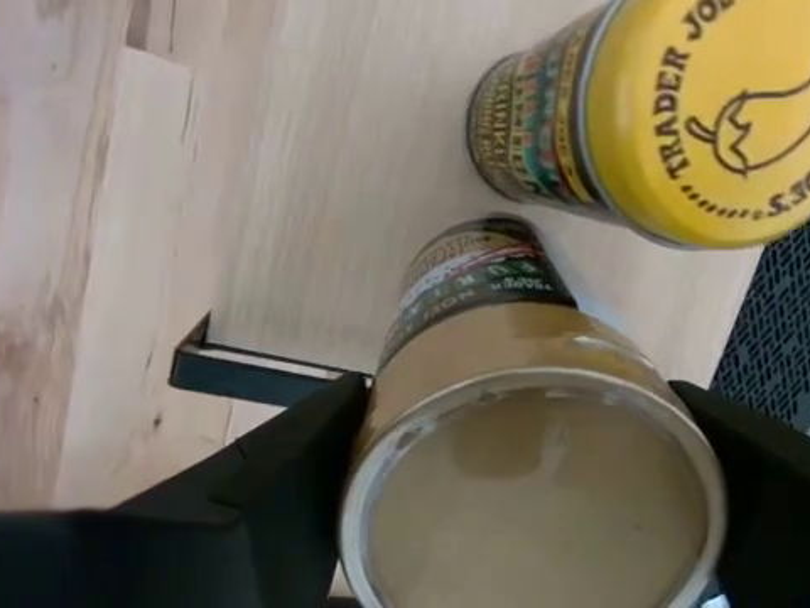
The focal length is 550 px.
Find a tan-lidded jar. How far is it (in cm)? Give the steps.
Position in the image: (537, 497)
Edge pixels: (368, 412), (687, 412)
Span in pixels = 687 − 368 = 319 px
Actual span ≈ 4.7 cm
Depth = focal length × actual span ÷ span in pixels = 550 × 4.7 ÷ 319 = 8.1 cm
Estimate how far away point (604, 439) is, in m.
0.079
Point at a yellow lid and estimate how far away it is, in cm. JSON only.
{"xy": [731, 92], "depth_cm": 7.9}
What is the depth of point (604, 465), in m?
0.080
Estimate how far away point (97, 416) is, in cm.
32.5
